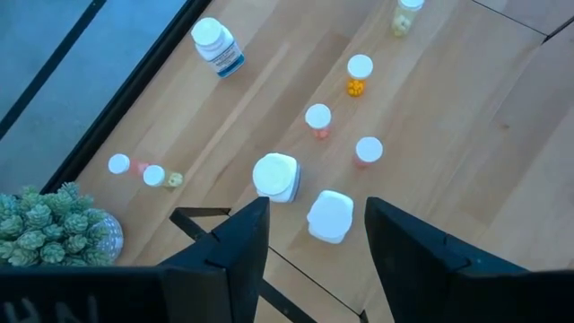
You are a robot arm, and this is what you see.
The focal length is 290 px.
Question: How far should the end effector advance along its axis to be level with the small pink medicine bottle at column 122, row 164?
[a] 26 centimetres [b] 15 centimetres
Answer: a

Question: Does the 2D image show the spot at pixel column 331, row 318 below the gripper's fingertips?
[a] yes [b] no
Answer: a

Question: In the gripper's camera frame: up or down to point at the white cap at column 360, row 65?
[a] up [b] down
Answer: a

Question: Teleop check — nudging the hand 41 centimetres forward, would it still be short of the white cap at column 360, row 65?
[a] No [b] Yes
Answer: a

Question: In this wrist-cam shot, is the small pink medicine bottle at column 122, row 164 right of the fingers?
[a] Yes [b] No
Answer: b

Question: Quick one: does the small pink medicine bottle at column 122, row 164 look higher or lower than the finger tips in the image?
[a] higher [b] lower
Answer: a

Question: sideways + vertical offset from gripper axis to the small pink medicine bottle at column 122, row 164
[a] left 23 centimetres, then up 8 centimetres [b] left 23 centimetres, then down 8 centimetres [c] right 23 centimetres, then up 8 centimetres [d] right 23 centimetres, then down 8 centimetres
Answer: b

